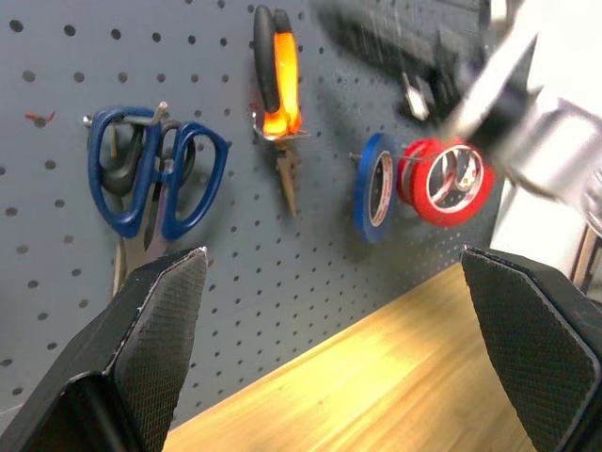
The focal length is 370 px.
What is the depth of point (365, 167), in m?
0.360
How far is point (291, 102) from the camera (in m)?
0.285
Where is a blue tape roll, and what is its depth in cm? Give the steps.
Pixel: (377, 169)
Endpoints: (367, 241), (382, 133)
Apparent span = sqrt((382 - 367)^2 + (241 - 133)^2) = 109 px
True span: about 11.2 cm
Distance = focal length * true span / apparent span = 370 * 11.2 / 109 = 38.0 cm
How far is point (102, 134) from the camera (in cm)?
20.9
